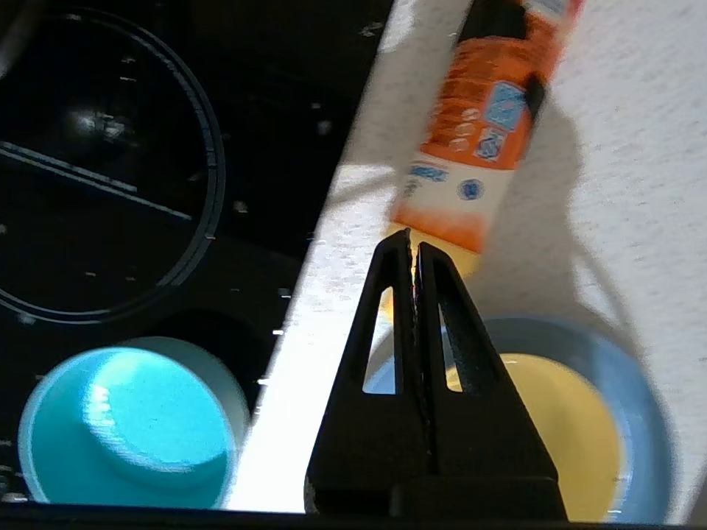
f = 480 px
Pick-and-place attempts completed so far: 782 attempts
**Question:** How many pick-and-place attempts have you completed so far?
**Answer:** 782 attempts

**Question:** Give me the range from the camera to the black hob at (74, 177). (in millimetres)
**Answer:** 294

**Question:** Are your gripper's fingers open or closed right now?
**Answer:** The gripper is closed, or very nearly so, with its fingertips together.

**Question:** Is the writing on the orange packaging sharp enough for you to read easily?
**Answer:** No, it's too blurry

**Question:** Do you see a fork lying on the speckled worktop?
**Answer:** No, there is no fork in view on the worktop.

